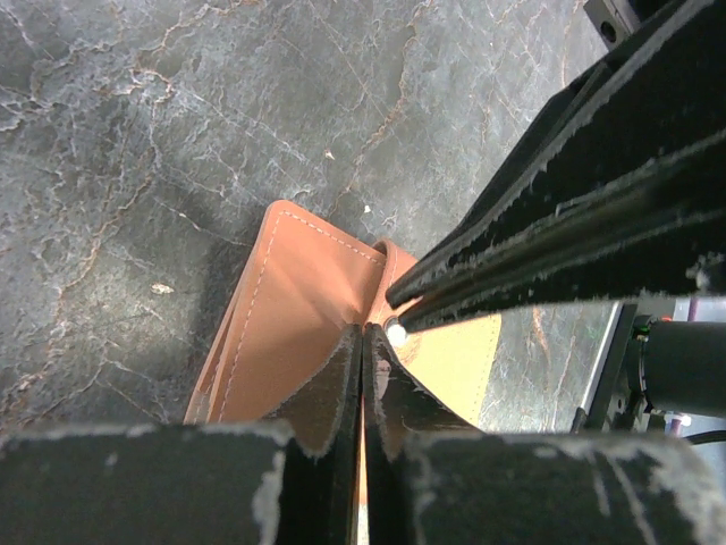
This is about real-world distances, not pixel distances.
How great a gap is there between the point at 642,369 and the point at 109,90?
0.341 meters

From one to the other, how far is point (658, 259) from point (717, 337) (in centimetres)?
27.5

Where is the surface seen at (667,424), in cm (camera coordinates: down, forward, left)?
(10.9, 34.6, -21.8)

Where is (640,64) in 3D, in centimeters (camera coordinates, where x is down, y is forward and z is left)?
(-3.2, 7.4, -4.3)

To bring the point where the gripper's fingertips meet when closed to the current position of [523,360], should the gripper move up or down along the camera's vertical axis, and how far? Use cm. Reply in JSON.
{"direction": "down", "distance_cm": 2.6}

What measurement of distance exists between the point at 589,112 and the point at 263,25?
109 millimetres

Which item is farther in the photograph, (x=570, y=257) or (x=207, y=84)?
(x=207, y=84)

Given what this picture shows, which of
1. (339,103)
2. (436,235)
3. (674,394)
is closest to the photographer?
(339,103)

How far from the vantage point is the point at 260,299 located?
0.133 meters

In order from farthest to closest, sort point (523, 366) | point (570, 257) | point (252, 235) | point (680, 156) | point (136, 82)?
point (523, 366) → point (252, 235) → point (136, 82) → point (570, 257) → point (680, 156)

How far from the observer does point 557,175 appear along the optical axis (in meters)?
0.092

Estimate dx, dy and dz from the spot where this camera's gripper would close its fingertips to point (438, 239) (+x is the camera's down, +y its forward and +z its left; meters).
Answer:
(-0.033, 0.058, -0.032)

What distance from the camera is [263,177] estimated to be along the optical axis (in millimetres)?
150

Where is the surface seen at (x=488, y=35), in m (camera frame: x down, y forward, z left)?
(-0.118, 0.243, -0.062)

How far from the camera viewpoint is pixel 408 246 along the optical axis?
0.637 feet

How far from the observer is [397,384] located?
9.5cm

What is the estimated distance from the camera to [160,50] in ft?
0.424

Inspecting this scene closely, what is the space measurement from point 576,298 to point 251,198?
3.70 inches

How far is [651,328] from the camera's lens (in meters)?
0.334

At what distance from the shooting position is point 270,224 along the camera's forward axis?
0.135 metres

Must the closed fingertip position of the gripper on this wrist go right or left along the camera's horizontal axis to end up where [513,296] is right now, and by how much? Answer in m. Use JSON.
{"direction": "right", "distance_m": 0.034}

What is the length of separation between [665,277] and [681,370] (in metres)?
0.271

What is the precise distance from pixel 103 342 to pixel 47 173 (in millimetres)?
41

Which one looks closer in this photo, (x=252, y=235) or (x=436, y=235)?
(x=252, y=235)

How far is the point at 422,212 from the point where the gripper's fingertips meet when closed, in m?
0.072

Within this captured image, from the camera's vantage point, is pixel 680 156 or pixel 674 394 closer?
pixel 680 156

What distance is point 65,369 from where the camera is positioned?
0.364ft
